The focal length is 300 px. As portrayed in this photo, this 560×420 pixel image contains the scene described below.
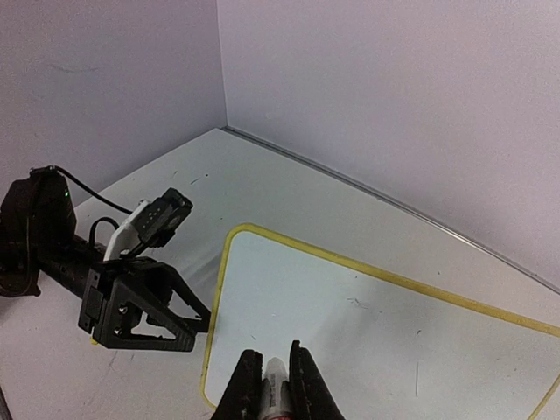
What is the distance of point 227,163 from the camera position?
0.66 meters

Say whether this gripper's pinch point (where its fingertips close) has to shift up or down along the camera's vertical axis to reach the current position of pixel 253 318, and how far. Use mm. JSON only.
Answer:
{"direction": "down", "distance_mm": 36}

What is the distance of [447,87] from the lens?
0.40 m

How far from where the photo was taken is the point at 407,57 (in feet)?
1.36

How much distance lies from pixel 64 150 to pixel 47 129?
0.199 feet

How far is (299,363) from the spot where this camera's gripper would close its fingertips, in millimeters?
16

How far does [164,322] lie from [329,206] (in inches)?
15.41

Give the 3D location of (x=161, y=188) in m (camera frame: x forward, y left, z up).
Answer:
(0.594, 0.232, 0.047)

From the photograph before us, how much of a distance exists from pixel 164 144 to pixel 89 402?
23.34 inches

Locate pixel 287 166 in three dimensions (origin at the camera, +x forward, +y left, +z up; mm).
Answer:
(641, -30, 95)

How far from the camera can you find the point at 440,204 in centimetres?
51.3

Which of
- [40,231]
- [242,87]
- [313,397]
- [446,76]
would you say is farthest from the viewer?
[242,87]

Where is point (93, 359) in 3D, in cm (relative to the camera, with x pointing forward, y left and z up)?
(32.2, 24.2, -19.9)

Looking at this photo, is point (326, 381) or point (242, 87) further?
point (242, 87)

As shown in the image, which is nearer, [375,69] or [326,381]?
[326,381]

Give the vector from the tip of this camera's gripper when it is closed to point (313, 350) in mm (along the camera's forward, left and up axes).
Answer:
(125, -29, -59)

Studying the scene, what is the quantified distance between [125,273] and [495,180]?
1.774 ft

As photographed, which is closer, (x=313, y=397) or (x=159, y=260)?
(x=313, y=397)

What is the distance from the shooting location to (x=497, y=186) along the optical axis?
16.19 inches

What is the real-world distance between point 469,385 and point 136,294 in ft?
0.89

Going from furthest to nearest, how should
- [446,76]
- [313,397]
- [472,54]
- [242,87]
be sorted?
1. [242,87]
2. [446,76]
3. [472,54]
4. [313,397]

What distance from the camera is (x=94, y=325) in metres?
0.21

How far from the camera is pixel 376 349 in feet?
0.66

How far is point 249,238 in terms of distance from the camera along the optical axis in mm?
225

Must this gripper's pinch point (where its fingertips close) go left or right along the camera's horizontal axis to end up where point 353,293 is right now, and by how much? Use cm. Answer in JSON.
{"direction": "right", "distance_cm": 5.3}

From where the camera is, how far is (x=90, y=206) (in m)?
0.55

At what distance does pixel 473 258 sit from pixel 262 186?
1.370 feet
